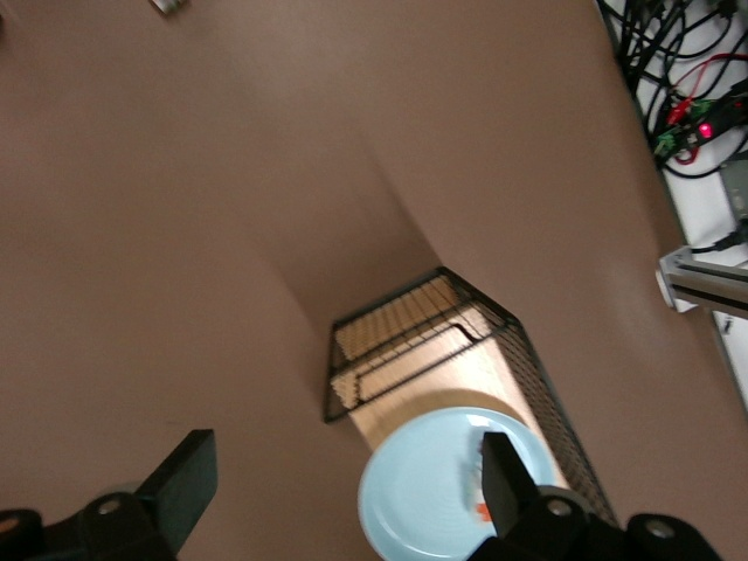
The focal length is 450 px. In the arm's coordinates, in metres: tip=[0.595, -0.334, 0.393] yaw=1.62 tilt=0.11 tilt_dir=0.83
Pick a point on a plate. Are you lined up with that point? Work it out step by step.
Plate: at (426, 497)
Where the gripper would land: (344, 283)
Offset right in the picture ≈ 0.072 m
Offset up in the picture ≈ -0.189 m
Picture right, in the arm's axes = (cos(yaw), sin(yaw)) = (cos(1.62), sin(1.62)) = (-0.049, 0.999)
Picture up, in the arm's axes = (-sin(yaw), cos(yaw)) = (-0.999, -0.049)
Move = offset right * picture right + offset up * picture up = 0.072 * (-0.049, 0.999) + (-0.189) * (-0.999, -0.049) = (0.185, 0.081) m
Target = tip + move = (0.595, -0.334) + (0.185, 0.081) = (0.780, -0.253) m
Length of the move = sqrt(0.185^2 + 0.081^2) = 0.202 m
Lined up (within 0.02 m)? 0.202 >= 0.02, so no
